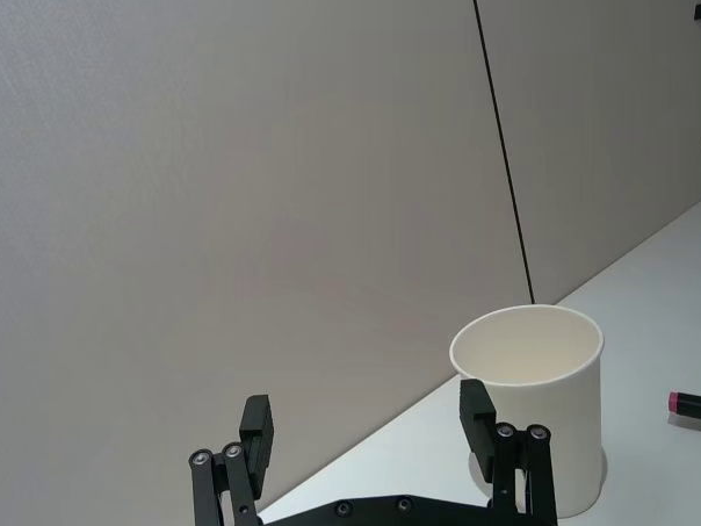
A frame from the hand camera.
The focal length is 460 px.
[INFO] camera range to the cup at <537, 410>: 0.25 metres
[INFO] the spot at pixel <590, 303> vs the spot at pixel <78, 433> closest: the spot at pixel <78, 433>
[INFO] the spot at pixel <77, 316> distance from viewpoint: 0.28 metres
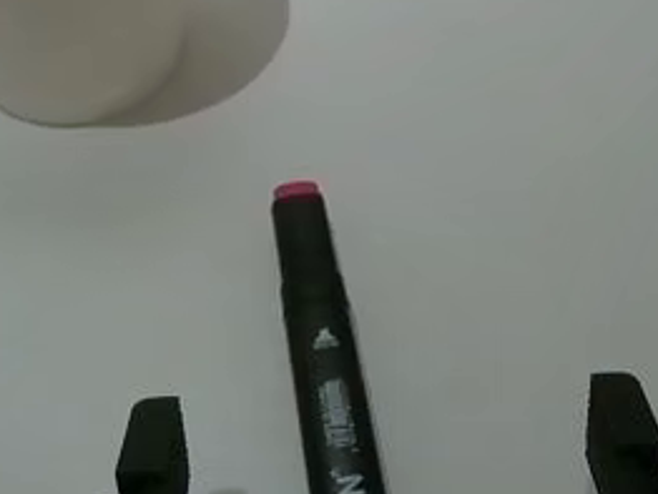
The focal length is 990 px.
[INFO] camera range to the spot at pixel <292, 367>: 0.23 metres
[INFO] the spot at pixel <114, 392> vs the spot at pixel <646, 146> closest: the spot at pixel <114, 392>
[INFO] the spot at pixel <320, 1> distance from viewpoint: 0.30 metres
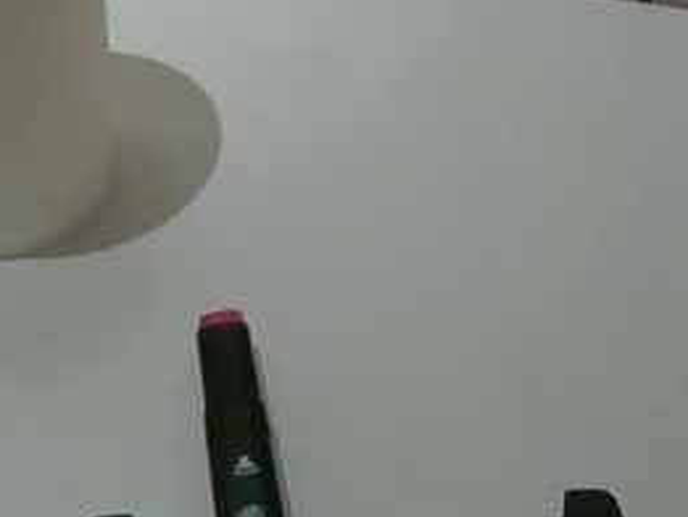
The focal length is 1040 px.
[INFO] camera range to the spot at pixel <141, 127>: 0.33 metres
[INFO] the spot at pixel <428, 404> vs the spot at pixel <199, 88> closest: the spot at pixel <428, 404>
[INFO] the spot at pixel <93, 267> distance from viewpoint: 0.29 metres
